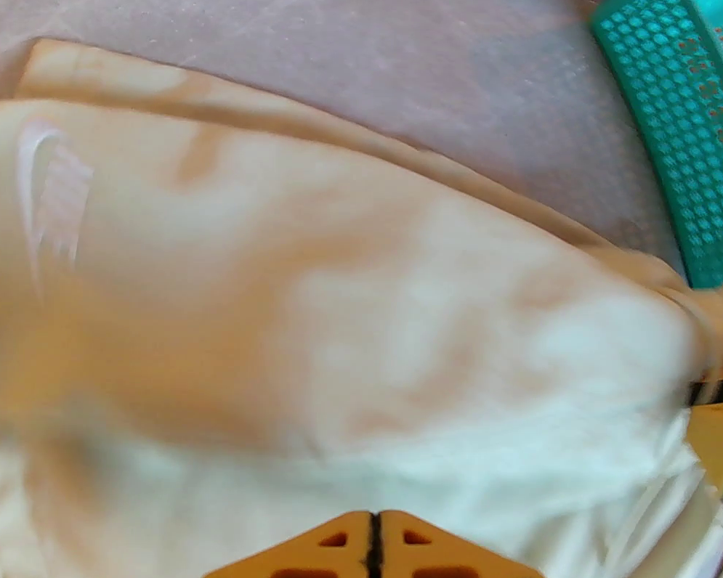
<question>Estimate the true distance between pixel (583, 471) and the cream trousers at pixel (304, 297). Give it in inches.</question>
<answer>Looks like 5.2 inches.</answer>
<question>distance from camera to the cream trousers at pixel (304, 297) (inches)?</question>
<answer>5.9 inches from the camera.</answer>
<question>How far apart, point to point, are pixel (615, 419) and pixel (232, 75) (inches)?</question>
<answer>I get 7.9 inches.</answer>
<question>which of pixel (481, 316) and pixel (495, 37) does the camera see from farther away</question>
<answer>pixel (495, 37)</answer>
